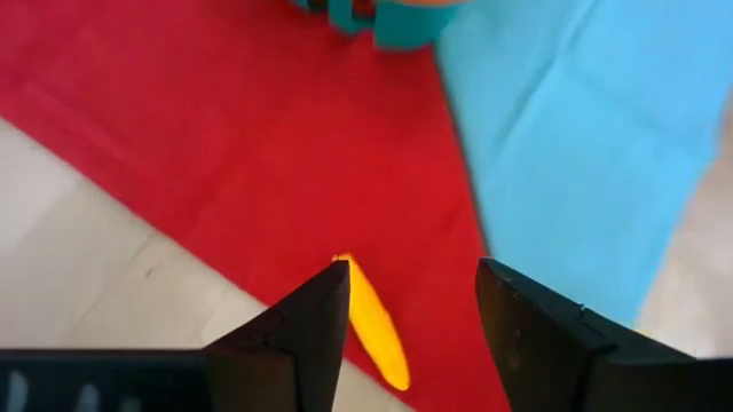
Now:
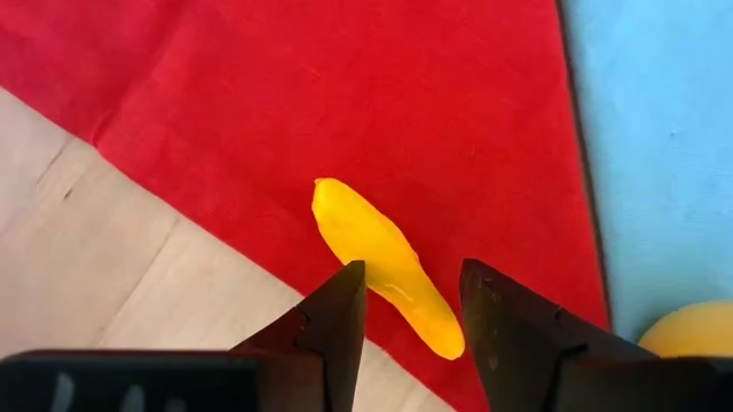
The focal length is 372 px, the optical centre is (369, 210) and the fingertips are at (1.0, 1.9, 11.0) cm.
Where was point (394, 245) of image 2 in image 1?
[376, 309]
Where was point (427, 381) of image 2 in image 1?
[397, 395]
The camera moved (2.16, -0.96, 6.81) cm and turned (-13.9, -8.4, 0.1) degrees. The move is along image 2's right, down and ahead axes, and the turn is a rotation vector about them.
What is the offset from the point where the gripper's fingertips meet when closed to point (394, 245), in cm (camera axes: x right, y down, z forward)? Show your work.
Same point in image 1: (376, 309)
Lens distortion: small
With the camera's turn undone = (376, 309) rotated by (13.9, 8.4, -0.1) degrees = (430, 217)
Disparity in x = 430 - 394 = 36 px
Pixels from centre = 430 - 369 = 61 px
Depth = (focal length × move right - pixels from centre × move ahead) / disparity = (372 × 2.16 - 61 × 6.81) / 36 = (803.52 - 415.41) / 36 = 388.11 / 36 = 10.8 cm
Right of the camera = (x - centre x) × depth / focal length = (394 - 369) × 10.8 / 372 = 0.7 cm
Down from the camera = (y - centre y) × depth / focal length = (245 - 210) × 10.8 / 372 = 1.0 cm
Offset = (right, down, depth) - fingertips = (0.7, 1.0, 10.8) - (1.0, 1.9, 11.0) = (-0.3, -0.9, -0.2) cm
Would closing now pinch that exact spot? yes
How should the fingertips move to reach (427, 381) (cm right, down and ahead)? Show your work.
Same point in image 1: (397, 395)
Lens distortion: small
With the camera's turn undone = (397, 395) rotated by (13.9, 8.4, -0.1) degrees = (449, 295)
Disparity in y = 295 - 381 = -86 px
Pixels from centre = 295 - 210 = 85 px
Depth = (focal length × move down - pixels from centre × move ahead) / disparity = (372 × (-0.96) - 85 × 6.81) / (-86) = (-357.12 - 578.85) / (-86) = -935.97 / (-86) = 10.9 cm
Right of the camera = (x - centre x) × depth / focal length = (427 - 369) × 10.9 / 372 = 1.7 cm
Down from the camera = (y - centre y) × depth / focal length = (381 - 210) × 10.9 / 372 = 5.0 cm
Offset = (right, down, depth) - fingertips = (1.7, 5.0, 10.9) - (1.0, 1.9, 11.0) = (0.7, 3.1, -0.1) cm
Would closing now pinch that exact spot? no
